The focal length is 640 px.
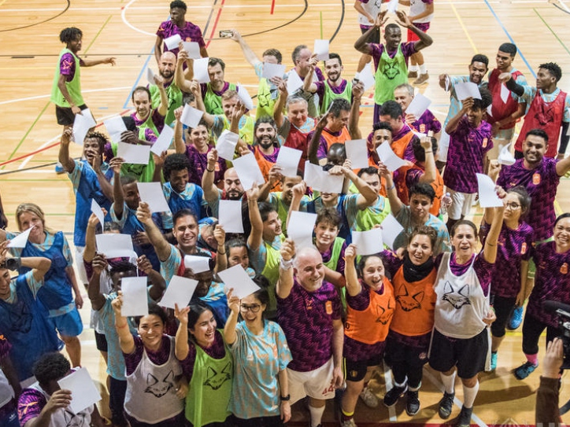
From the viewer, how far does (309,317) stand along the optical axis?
4710mm

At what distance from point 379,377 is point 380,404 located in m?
0.33

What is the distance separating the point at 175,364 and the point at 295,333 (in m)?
0.90

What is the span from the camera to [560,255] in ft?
17.1

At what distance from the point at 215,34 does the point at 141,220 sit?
31.6 feet

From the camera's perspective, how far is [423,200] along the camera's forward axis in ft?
17.7

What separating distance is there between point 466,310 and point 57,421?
118 inches

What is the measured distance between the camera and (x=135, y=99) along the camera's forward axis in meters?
7.06

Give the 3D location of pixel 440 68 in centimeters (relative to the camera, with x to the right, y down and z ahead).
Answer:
(291, -271, 1206)

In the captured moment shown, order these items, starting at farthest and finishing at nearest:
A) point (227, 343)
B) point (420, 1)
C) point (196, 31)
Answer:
point (420, 1)
point (196, 31)
point (227, 343)

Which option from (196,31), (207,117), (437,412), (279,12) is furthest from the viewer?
(279,12)

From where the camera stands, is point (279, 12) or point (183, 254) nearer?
point (183, 254)

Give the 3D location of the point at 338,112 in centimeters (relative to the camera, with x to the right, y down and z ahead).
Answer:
(56, -106, 674)

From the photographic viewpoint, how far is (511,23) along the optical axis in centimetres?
1389

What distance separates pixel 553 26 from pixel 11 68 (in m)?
11.3

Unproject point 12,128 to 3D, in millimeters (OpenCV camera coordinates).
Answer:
(-4524, -1414, 10606)

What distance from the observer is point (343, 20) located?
14474 millimetres

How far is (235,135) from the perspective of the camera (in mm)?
5877

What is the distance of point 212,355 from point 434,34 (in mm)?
10861

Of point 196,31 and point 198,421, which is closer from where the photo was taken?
point 198,421

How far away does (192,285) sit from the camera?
14.0ft

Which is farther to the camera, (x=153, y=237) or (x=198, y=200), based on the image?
(x=198, y=200)

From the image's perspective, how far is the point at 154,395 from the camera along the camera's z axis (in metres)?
4.48
